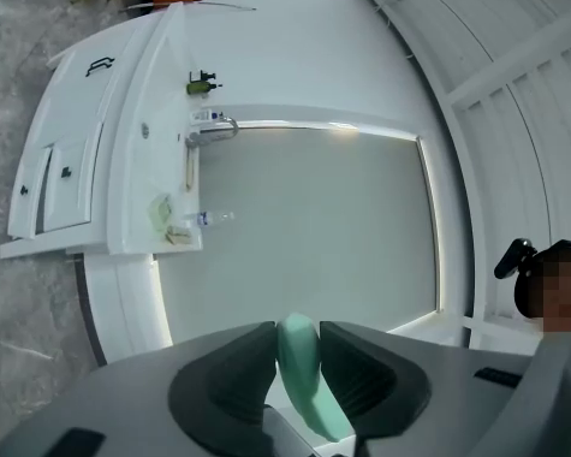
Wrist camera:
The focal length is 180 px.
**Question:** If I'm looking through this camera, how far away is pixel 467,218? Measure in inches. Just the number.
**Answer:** 44.1

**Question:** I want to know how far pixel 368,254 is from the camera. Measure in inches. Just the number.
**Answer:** 44.5

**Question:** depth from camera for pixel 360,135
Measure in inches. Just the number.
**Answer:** 48.1

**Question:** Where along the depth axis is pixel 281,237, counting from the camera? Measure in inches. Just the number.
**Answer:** 42.0

